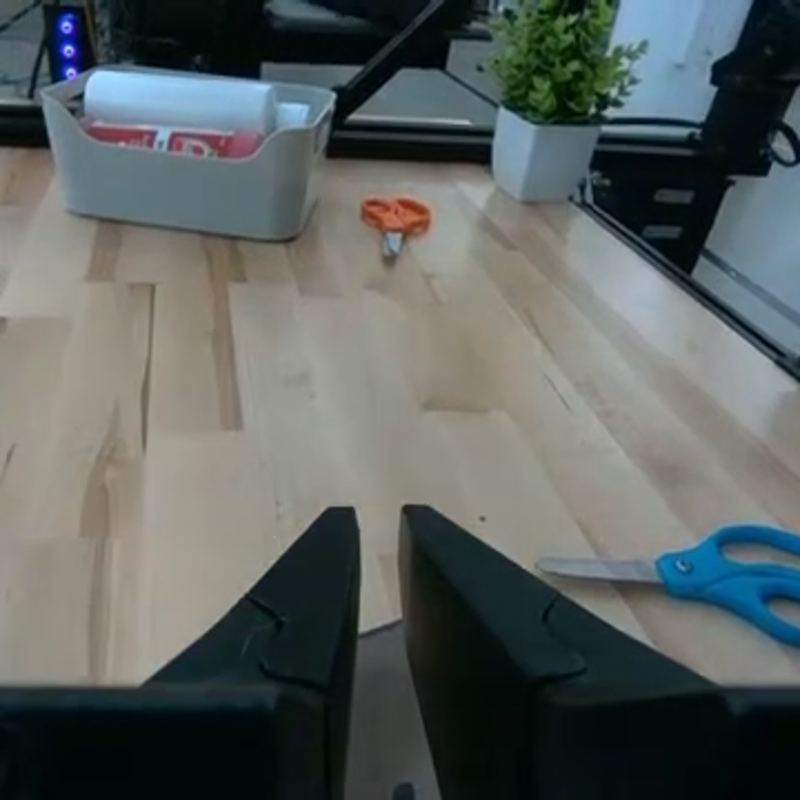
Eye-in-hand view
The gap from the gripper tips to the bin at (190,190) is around 43.7 centimetres.
